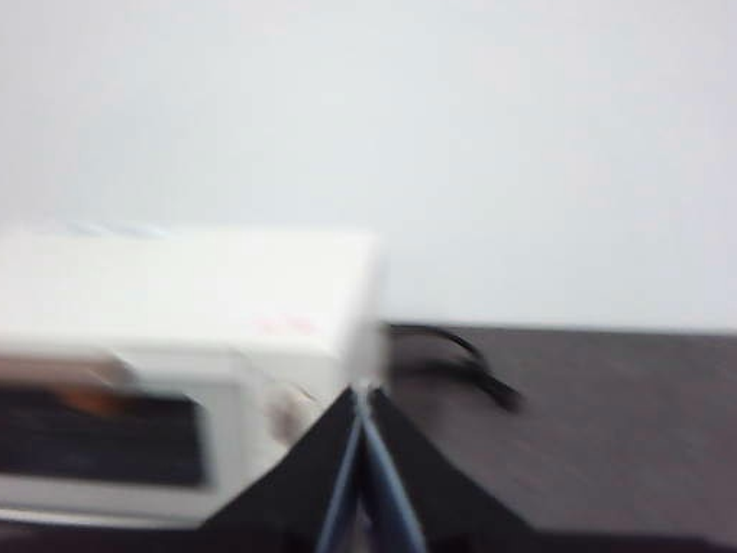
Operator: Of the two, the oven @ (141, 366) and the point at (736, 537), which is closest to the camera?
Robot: oven @ (141, 366)
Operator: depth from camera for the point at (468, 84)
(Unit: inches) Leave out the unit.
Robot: 29.3
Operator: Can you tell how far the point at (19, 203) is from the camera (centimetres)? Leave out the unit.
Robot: 84.3
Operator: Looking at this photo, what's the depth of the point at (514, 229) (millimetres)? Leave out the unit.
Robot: 813
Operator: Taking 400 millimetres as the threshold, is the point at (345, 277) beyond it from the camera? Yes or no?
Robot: Yes.
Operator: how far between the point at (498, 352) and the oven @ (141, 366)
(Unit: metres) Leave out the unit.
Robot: 0.479
